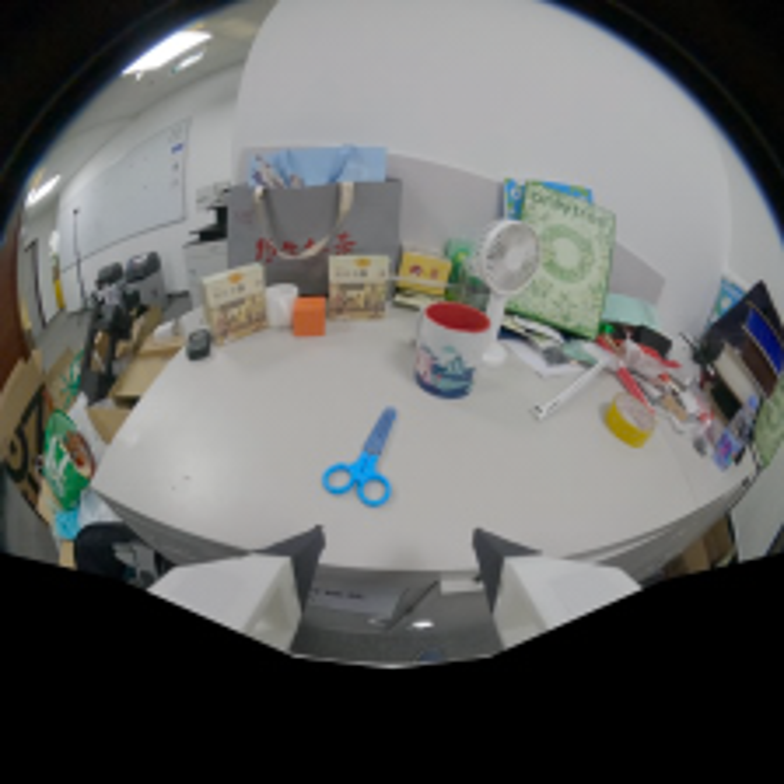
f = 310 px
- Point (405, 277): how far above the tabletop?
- 6.2 centimeters
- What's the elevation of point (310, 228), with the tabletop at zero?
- 15.9 centimeters
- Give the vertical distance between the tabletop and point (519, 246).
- 18.3 centimeters
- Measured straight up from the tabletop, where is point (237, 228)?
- 16.5 centimeters
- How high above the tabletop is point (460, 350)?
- 7.2 centimeters
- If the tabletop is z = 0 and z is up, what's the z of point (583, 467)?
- 0.0 centimeters
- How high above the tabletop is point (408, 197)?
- 21.3 centimeters
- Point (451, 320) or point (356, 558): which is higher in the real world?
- point (451, 320)
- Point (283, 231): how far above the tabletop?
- 15.6 centimeters
